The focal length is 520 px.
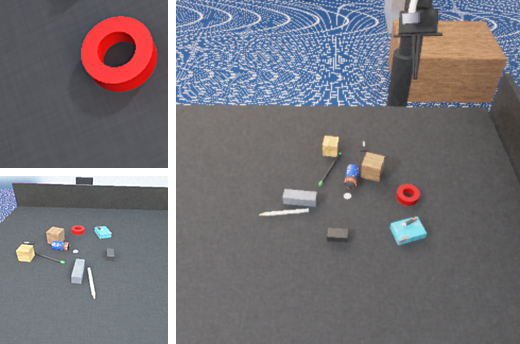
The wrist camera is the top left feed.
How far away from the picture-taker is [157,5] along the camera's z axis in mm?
440

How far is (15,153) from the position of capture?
0.428 m

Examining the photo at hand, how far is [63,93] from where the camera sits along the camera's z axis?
1.429 feet

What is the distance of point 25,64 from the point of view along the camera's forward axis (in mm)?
457
